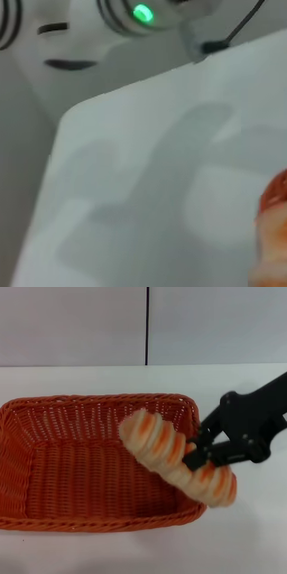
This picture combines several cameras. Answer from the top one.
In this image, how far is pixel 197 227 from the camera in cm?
59.9

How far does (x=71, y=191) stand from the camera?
28.92 inches

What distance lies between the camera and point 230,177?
63.3 cm

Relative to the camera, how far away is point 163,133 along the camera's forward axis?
2.441 feet

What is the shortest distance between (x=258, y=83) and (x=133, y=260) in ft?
0.843

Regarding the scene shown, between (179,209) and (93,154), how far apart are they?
176 millimetres

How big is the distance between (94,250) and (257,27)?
1.662ft

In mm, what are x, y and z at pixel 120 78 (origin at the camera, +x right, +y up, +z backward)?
(-36, 100, -1058)

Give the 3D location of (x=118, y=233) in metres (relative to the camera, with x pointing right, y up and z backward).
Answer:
(-0.024, -0.085, -0.642)

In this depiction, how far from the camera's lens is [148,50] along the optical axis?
1.014m

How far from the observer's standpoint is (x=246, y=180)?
618 millimetres

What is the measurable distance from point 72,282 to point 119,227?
0.221 ft

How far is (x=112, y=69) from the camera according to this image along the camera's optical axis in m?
1.051

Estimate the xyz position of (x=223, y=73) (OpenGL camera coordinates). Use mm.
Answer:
(94, 82, -791)

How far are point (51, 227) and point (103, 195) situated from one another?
2.43 inches

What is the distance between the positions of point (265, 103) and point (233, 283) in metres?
0.235

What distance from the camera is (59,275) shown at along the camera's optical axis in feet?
2.073

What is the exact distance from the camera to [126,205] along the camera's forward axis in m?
0.670
